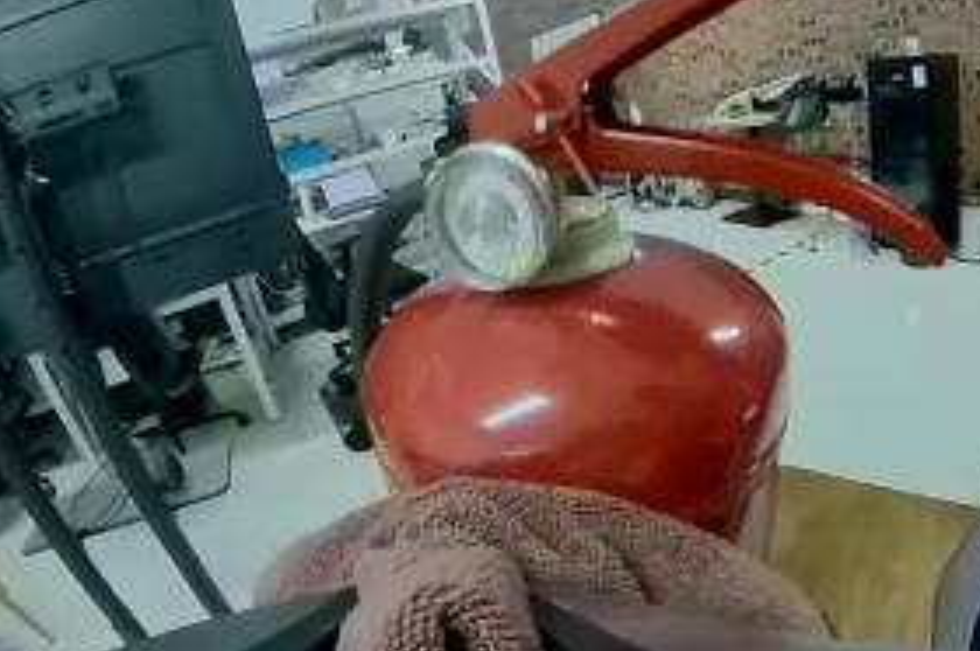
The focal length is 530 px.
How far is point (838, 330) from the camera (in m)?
1.98
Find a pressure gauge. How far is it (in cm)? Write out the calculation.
Location: (495, 215)
Endpoints: (473, 146), (512, 284)
Span in the image = sqrt((512 - 473)^2 + (284 - 146)^2) = 143 px
Actual span ≈ 3.3 cm
Depth = focal length * actual span / span in the image = 530 * 3.3 / 143 = 12.2 cm
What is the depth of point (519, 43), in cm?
432.3
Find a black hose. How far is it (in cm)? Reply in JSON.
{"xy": [369, 260], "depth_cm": 19.8}
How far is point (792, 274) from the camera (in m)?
2.56
